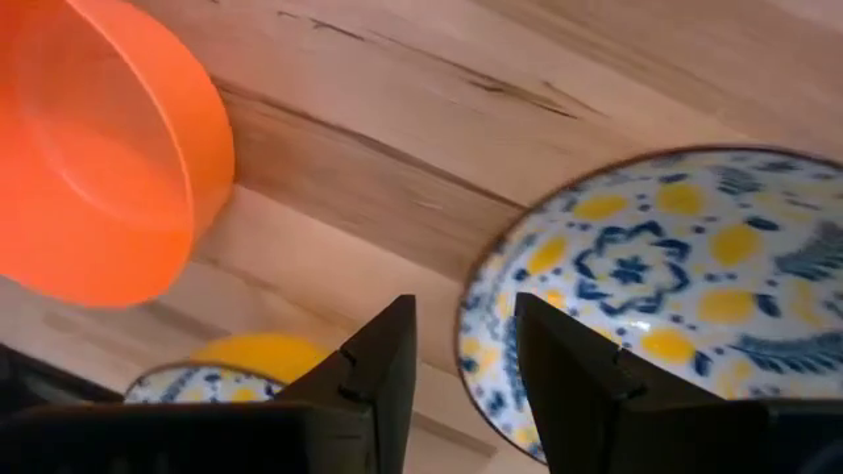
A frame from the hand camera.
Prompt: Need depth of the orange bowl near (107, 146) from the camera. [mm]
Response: 182

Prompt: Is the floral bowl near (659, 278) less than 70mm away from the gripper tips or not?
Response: No.

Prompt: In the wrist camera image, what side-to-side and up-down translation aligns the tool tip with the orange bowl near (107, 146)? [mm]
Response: 150 left / 28 up

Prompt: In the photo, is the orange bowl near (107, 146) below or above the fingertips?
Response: Above.

